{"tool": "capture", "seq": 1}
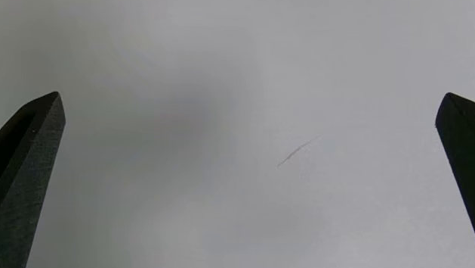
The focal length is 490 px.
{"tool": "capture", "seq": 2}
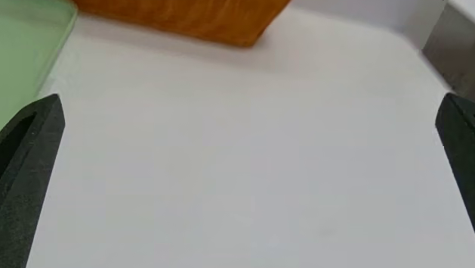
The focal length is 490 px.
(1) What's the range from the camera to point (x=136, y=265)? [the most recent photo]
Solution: 9.7 inches.
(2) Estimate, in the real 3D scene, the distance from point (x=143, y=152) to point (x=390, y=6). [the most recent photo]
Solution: 18.4 inches.
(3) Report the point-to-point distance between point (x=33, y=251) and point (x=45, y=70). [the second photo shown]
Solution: 6.7 inches.
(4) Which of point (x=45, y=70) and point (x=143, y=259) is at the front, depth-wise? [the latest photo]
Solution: Point (x=143, y=259).
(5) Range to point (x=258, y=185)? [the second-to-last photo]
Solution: 12.1 inches.
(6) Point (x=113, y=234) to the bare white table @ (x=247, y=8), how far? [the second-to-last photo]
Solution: 6.5 inches.
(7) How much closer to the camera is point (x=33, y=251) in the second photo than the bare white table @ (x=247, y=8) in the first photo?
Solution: 3.2 inches.
